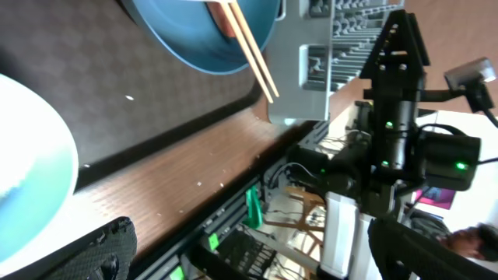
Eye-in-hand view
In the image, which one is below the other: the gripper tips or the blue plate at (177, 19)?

the gripper tips

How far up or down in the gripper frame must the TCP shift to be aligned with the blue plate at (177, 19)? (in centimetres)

7.0 up

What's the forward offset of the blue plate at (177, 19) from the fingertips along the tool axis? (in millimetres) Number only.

205

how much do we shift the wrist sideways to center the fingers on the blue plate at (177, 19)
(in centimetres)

7.3 left

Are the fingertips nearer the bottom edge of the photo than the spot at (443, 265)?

no

